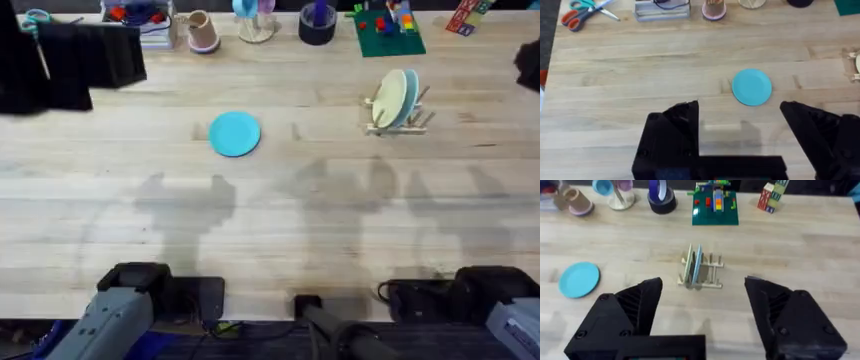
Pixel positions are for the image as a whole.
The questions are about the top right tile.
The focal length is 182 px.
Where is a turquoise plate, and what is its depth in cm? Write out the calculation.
Pixel: (752, 87)
Edges: (732, 87), (771, 87)
Apparent size = 771 - 732 = 39 px
True size ≈ 11.4 cm
Depth = focal length × true size / apparent size = 182 × 11.4 / 39 = 53.2 cm
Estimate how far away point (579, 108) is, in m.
0.551
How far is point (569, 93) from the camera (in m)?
0.565
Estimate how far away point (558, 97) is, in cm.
56.3
